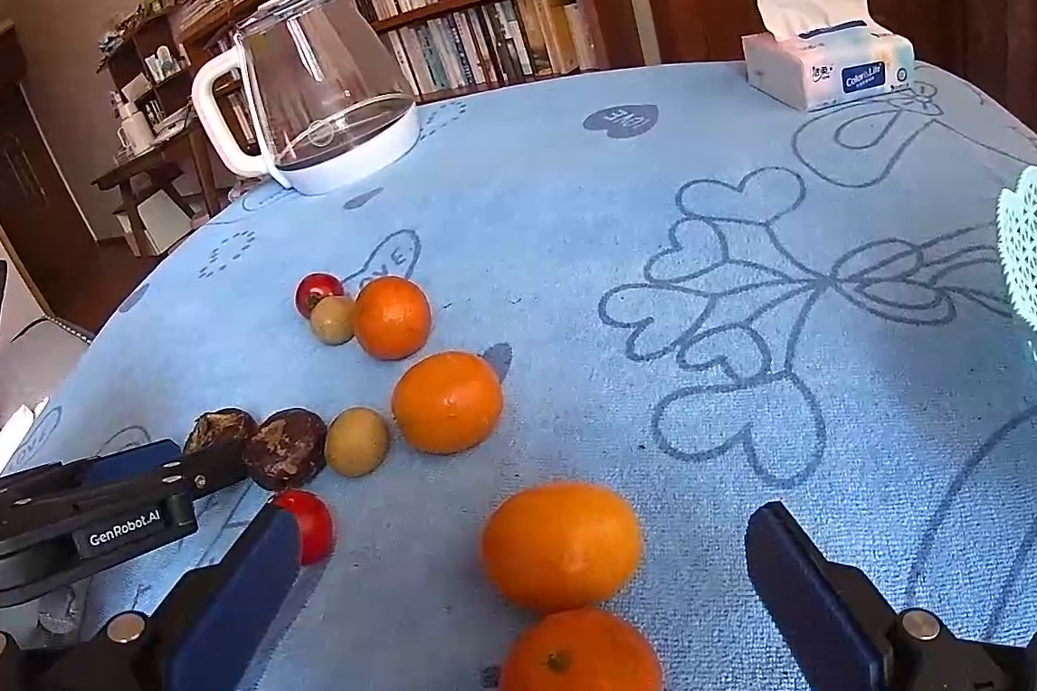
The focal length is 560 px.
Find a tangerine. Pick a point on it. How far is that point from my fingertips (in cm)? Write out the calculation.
Where the fingertips would meet: at (522, 507), depth ≈ 12.9 cm
Tangerine: at (451, 395), depth ≈ 19.7 cm
Forward = object depth - fingertip depth = 19.7 - 12.9 = 6.8 cm
Right of the fingertips ≈ -2.5 cm
Down from the fingertips ≈ -2.2 cm
Distance = √(forward² + right² + down²) = √(6.8² + (-2.5)² + (-2.2)²) = 7.6 cm
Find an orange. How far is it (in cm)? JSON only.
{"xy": [581, 681], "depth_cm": 10.7}
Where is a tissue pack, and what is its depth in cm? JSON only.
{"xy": [822, 52], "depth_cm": 32.7}
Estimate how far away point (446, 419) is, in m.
0.197
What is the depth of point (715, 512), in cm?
16.1
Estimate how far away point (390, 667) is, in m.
0.148
